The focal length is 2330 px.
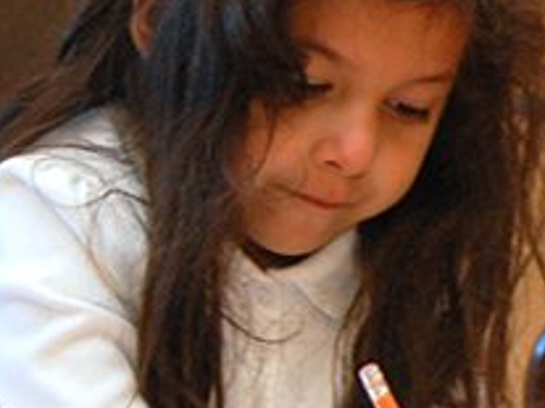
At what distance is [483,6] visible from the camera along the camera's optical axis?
1.12 meters

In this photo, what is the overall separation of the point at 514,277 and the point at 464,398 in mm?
79

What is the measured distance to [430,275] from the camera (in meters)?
1.20

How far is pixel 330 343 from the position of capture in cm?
118

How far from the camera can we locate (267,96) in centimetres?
108

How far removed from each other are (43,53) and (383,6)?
0.93 feet

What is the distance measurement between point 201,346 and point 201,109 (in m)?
0.11

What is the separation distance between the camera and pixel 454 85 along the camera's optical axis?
1169mm

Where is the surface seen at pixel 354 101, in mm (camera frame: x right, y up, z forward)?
(38, 47, 1078)

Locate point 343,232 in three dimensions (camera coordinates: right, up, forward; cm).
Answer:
(4, -1, 119)

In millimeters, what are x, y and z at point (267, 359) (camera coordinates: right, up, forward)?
(-2, -77, 1155)

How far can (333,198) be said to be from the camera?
1.10 m

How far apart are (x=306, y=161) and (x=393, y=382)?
148 millimetres

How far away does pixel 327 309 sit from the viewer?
1.18 metres

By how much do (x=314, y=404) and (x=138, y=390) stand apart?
0.12m

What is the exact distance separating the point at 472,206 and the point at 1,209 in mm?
257

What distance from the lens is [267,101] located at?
42.7 inches

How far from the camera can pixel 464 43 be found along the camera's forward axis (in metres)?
1.12
